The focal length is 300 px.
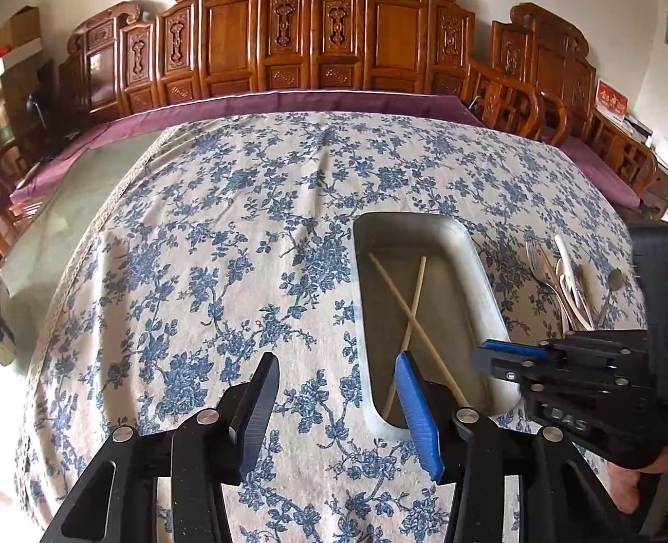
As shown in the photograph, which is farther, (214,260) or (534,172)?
(534,172)

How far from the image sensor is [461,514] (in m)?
0.04

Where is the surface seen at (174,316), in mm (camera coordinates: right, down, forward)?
(-166, 45, 277)

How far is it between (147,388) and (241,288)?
0.14 metres

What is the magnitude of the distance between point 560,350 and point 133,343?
1.227 feet

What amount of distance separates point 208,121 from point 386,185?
46.3 centimetres

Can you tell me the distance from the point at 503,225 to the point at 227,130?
21.61 inches

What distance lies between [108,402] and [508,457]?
0.31 m

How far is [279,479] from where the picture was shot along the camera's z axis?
0.611 ft

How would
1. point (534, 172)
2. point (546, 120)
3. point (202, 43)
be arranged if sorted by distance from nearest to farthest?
point (534, 172)
point (546, 120)
point (202, 43)

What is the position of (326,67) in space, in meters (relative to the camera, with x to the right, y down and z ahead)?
(-0.032, -0.852, 1.041)

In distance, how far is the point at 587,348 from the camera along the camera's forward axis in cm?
13.8

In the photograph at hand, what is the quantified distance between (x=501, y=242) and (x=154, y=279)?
443 millimetres

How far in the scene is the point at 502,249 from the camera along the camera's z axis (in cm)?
35.2

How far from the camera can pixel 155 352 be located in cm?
24.9

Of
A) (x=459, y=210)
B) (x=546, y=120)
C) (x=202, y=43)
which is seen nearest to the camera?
(x=459, y=210)

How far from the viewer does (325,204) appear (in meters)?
0.39

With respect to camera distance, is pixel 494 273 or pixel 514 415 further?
pixel 494 273

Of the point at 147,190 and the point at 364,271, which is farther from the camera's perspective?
the point at 147,190

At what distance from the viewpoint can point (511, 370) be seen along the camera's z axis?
0.501 ft

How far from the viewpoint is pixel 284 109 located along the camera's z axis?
2.977 ft

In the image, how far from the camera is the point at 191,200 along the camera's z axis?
0.40 metres

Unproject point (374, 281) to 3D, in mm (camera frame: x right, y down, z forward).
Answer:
(42, 10, 310)
